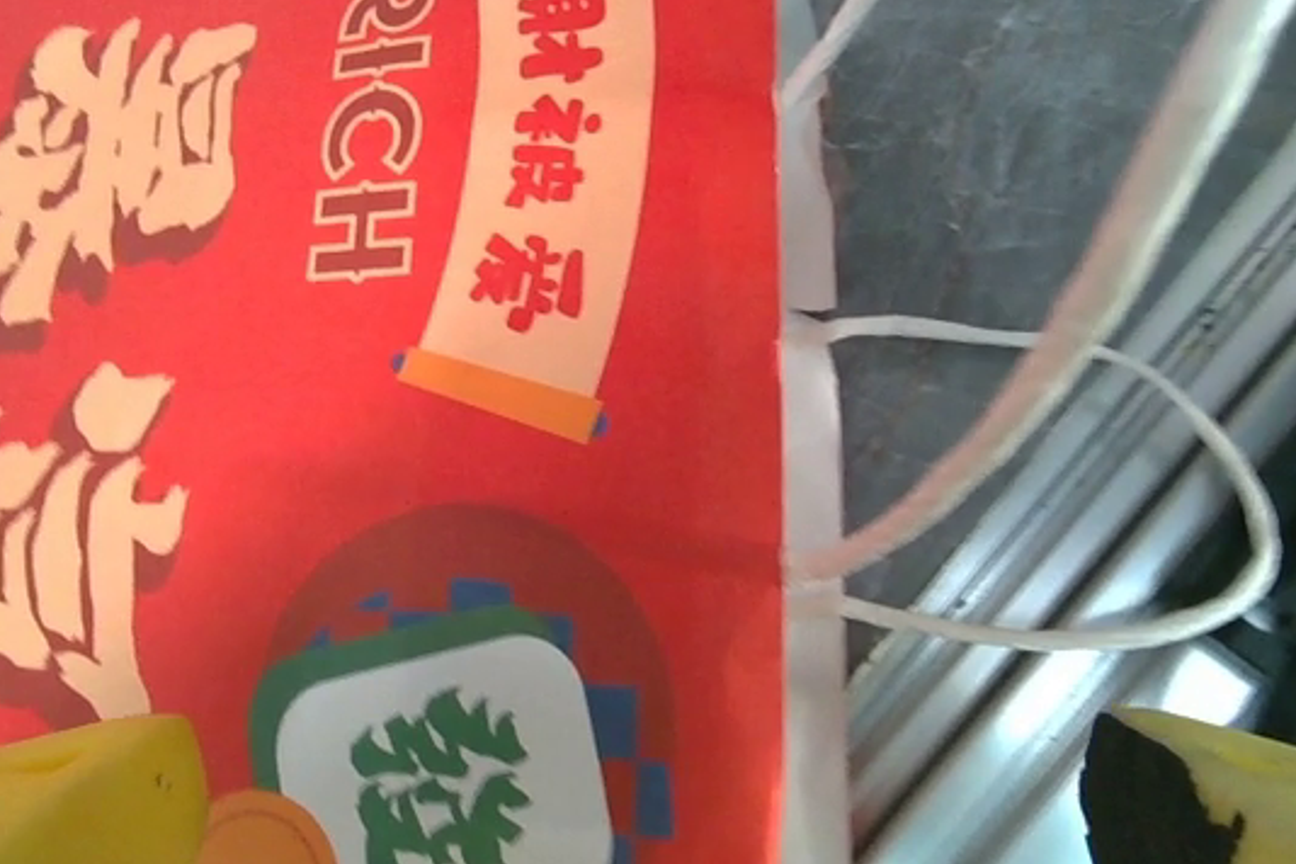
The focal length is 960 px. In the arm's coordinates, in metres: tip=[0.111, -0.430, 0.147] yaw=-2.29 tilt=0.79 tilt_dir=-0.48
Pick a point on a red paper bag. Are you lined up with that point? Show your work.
Red paper bag: at (316, 219)
Going straight down, the gripper lands at: (676, 753)
Offset right in the picture ~ -0.056 m
Offset up in the picture ~ 0.080 m
Picture right, in the arm's axes = (cos(yaw), sin(yaw)) = (cos(-2.29), sin(-2.29)) = (-0.659, -0.752)
Picture up, in the arm's axes = (-sin(yaw), cos(yaw)) = (0.752, -0.659)
Move = offset right * picture right + offset up * picture up = -0.056 * (-0.659, -0.752) + 0.080 * (0.752, -0.659) = (0.097, -0.011) m
Target = tip + move = (0.111, -0.430) + (0.097, -0.011) = (0.208, -0.441) m
Distance to move = sqrt(0.097**2 + (-0.011)**2) = 0.098 m
Lined up (within 0.02 m)? 0.098 >= 0.02, so no
